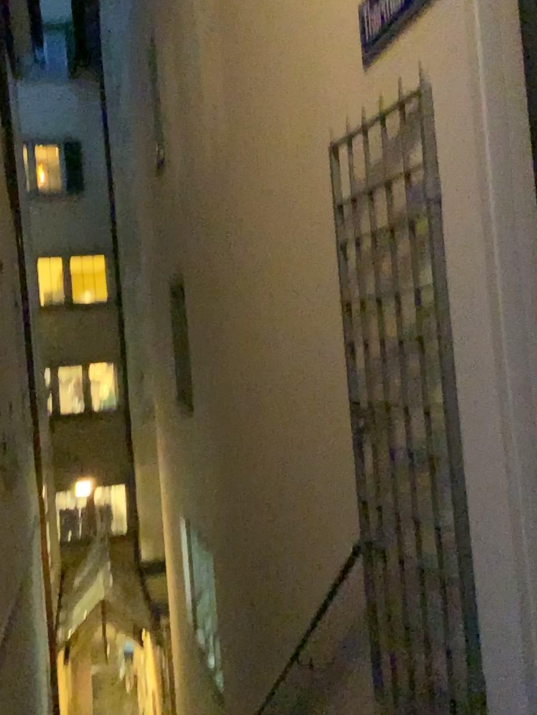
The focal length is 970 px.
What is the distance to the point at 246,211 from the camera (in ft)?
16.0

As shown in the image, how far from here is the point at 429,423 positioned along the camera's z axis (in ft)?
10.2

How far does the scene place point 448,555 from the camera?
121 inches

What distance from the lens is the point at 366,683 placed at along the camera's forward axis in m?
4.11

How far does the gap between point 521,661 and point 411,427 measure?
36.6 inches

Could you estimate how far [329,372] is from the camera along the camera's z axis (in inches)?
185

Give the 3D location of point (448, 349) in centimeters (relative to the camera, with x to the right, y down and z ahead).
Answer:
(54, -2, 291)

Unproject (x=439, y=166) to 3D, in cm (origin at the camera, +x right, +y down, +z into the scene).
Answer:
(51, -57, 287)

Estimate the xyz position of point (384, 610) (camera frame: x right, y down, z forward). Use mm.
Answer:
(448, 978, 3800)

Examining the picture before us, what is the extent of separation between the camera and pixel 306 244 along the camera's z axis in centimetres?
456

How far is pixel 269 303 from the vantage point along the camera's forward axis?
15.9 ft

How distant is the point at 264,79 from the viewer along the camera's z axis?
452 centimetres

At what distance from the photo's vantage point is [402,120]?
3156mm
